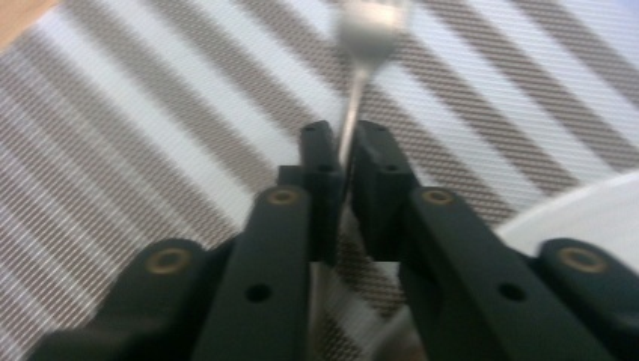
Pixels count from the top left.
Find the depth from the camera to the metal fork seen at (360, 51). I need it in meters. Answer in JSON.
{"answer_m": 0.114}

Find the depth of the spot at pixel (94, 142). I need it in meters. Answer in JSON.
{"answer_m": 0.115}

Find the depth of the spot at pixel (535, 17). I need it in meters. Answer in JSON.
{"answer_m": 0.116}

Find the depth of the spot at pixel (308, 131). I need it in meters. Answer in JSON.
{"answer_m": 0.102}

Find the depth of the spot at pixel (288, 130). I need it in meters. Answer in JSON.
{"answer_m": 0.113}

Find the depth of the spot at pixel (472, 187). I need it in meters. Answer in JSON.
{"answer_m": 0.111}

